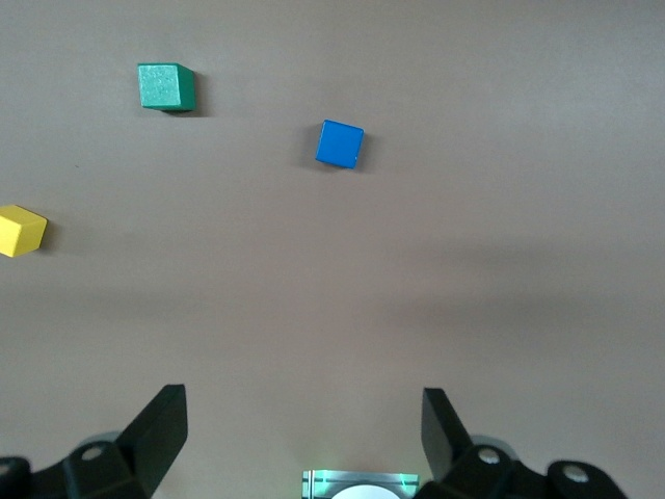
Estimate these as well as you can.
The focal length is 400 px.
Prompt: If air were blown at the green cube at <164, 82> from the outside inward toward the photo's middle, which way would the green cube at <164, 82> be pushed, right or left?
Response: right

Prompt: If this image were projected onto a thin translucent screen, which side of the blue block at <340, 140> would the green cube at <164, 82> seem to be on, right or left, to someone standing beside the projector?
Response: left

